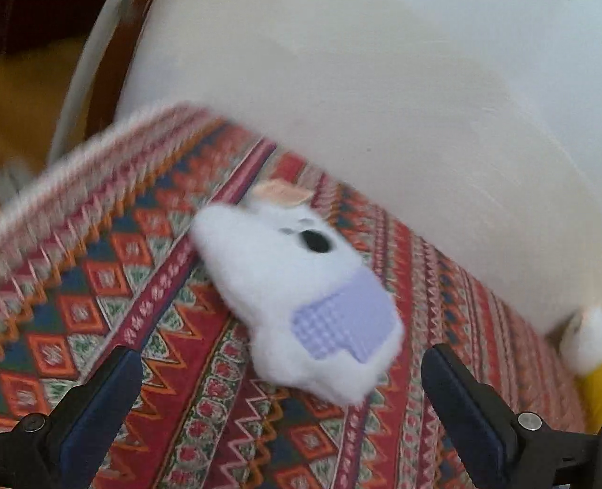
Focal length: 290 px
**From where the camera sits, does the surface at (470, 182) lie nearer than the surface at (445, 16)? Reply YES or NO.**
NO

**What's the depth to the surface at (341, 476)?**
22.3 cm

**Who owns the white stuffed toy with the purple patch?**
The photo doesn't show who owns it, so I can't tell.

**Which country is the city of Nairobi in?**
Kenya

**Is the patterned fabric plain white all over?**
No, it's multicolored.

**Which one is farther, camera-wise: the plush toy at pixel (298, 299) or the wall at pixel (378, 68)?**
the wall

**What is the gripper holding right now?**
The gripper isn't holding anything; its fingers are open.

